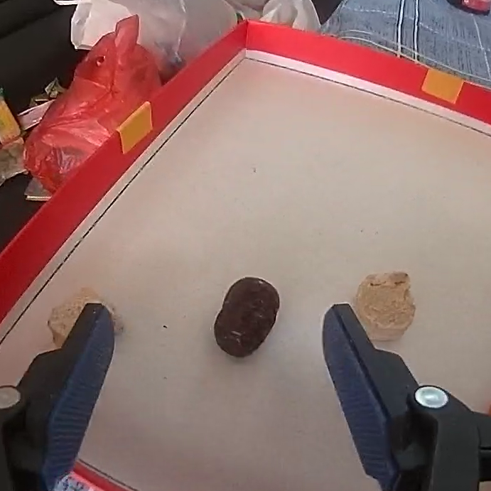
Question: If the robot grabbed at the view's centre and missed the pale chunks, on which side of the pale chunks did that attempt land, right or left?
Answer: left

Question: If the pale chunks is to end up where the dark date is now, must it go left or right in the camera view?
Answer: left

